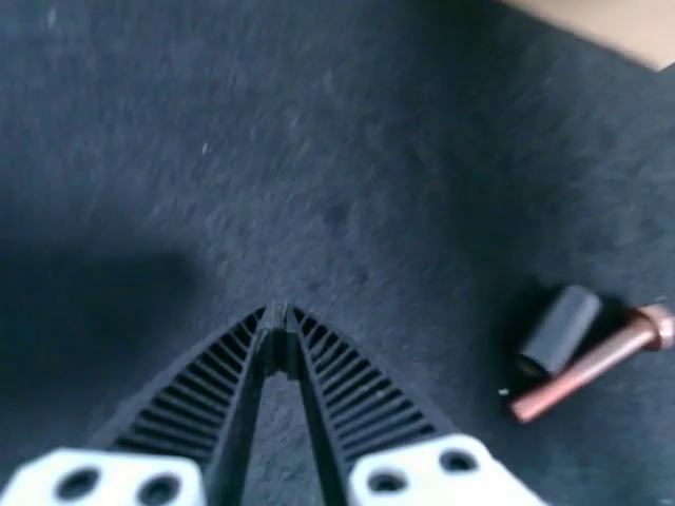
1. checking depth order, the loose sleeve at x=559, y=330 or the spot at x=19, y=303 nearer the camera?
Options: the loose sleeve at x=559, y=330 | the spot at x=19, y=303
the spot at x=19, y=303
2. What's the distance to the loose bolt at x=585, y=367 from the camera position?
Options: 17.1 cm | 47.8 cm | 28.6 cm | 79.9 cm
17.1 cm
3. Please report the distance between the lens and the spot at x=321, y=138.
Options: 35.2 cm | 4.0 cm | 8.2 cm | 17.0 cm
17.0 cm
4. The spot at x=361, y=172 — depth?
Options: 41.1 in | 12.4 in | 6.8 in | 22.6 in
6.8 in
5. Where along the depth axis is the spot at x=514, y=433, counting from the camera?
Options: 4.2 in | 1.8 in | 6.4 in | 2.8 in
6.4 in
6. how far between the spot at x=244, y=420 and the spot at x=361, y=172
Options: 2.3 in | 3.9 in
3.9 in
